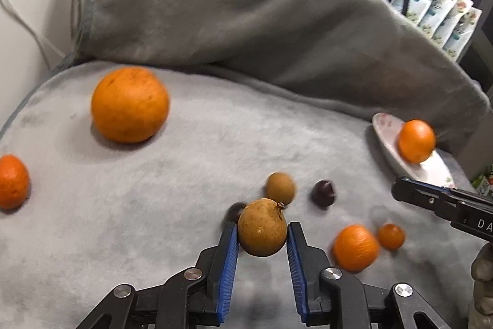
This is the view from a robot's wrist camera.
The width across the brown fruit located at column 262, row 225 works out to 2.3 centimeters.
